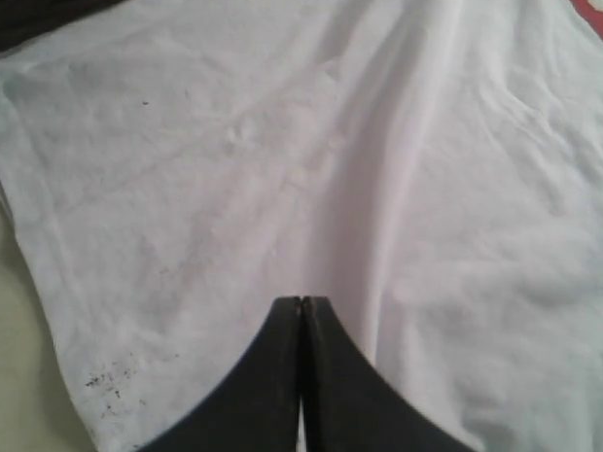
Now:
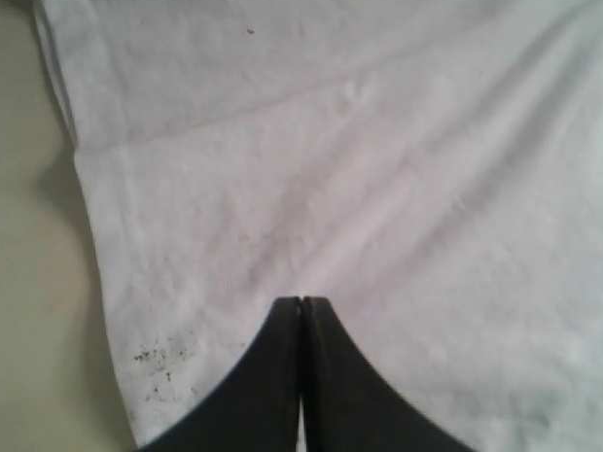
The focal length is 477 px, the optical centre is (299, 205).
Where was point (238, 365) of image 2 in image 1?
on the gripper
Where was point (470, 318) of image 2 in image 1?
hidden
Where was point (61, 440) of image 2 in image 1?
out of view
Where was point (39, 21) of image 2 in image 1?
out of view
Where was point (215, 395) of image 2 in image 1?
on the gripper
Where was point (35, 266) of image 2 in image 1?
out of view
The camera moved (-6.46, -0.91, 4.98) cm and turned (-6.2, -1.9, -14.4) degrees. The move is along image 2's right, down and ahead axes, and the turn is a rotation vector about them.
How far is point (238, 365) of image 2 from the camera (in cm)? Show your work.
Match in image 1: it moves with the camera, so can't triangulate
Depth by eye ≈ 8.4 cm
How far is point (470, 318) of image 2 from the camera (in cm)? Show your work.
Match in image 1: hidden, so can't triangulate
Depth by eye ≈ 21.6 cm
